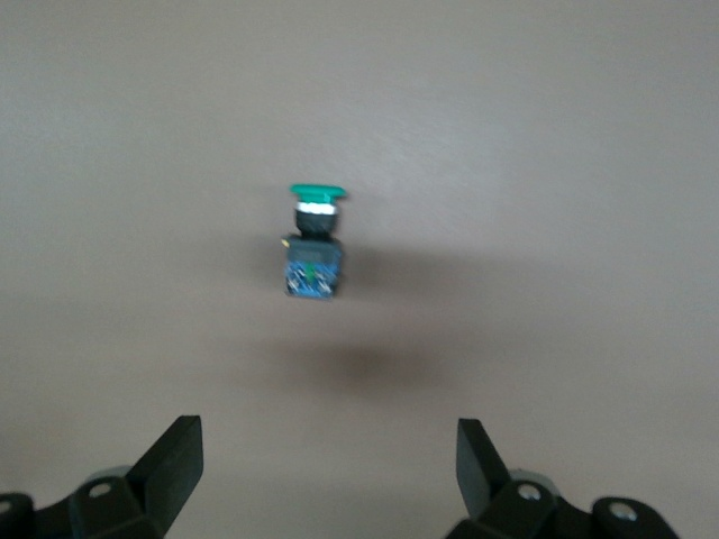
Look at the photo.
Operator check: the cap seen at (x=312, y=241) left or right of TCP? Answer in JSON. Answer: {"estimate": "left"}
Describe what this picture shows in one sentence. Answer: A small object with a green top, a dark middle and a blue patterned lower part is on or above a plain greyish surface, with two black gripper fingers at the bottom of the view.
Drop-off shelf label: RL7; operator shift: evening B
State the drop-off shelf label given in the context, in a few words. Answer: Shelf label RL7
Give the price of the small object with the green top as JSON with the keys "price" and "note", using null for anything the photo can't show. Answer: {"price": null, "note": "The photo doesn't show what the object cost, so I can't tell."}
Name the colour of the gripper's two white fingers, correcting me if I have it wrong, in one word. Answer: Black
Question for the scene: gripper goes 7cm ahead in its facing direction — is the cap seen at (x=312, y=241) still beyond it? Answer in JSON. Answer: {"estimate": true}
